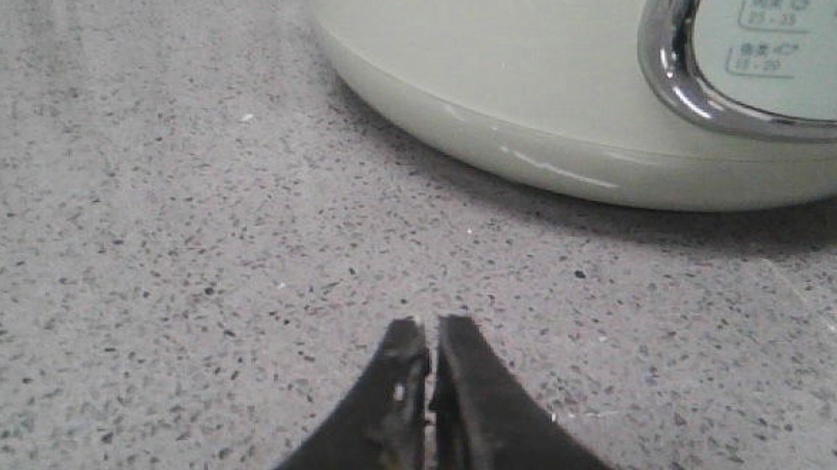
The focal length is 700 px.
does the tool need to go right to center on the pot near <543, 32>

Yes.

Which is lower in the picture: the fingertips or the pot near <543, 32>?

The fingertips.

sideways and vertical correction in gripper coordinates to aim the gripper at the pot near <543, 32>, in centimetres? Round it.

right 3, then up 5

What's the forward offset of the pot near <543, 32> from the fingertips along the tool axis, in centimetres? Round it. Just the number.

9

